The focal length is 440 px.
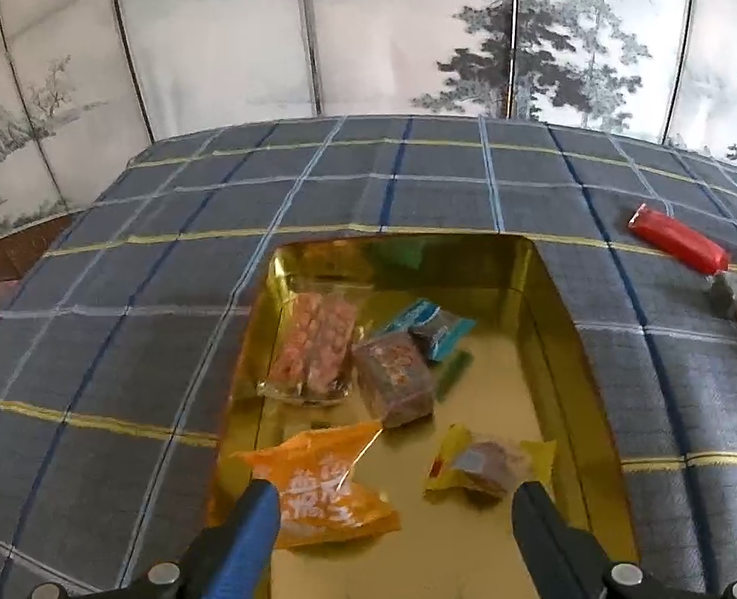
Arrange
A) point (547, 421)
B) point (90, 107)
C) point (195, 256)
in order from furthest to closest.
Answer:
point (90, 107), point (195, 256), point (547, 421)

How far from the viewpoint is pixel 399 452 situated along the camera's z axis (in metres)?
0.23

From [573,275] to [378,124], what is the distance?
408 mm

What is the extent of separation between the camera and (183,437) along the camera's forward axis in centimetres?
25.0

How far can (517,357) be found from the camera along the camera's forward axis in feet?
0.91

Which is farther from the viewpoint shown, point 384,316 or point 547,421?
point 384,316

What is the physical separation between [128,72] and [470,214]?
1166 millimetres

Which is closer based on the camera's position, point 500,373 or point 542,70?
point 500,373

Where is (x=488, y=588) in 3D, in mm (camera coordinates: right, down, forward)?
(57, 137, 170)

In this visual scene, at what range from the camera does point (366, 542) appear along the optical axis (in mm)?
196

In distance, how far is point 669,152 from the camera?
572mm

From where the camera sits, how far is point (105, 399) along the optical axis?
27.7 centimetres

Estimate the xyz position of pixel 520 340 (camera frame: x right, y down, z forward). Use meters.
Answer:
(0.104, 0.027, 0.286)

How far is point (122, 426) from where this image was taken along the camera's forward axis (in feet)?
0.85

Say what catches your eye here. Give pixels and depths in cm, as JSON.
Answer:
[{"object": "yellow-wrapped packet", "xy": [488, 464], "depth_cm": 19.6}, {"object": "orange snack bag", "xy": [322, 485], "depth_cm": 17.7}, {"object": "gold tin box", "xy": [572, 375], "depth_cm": 22.1}, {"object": "red packet", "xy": [680, 237], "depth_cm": 35.6}]

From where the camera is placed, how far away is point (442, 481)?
0.21 m

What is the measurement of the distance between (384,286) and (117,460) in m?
0.23

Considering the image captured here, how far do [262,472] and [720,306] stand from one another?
37.9cm
